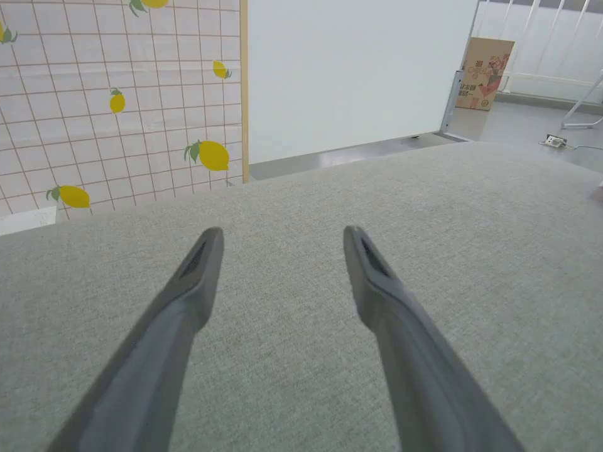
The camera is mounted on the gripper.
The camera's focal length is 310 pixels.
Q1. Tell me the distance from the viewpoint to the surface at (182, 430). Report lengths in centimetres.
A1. 11.4 cm

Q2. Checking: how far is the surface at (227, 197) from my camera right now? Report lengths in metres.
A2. 0.280 m

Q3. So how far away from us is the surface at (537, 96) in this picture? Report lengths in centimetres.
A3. 288.3 cm

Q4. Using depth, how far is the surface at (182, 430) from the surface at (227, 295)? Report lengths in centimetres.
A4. 7.1 cm

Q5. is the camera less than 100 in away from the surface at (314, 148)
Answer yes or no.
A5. yes

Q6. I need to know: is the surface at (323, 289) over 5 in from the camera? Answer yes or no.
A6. yes

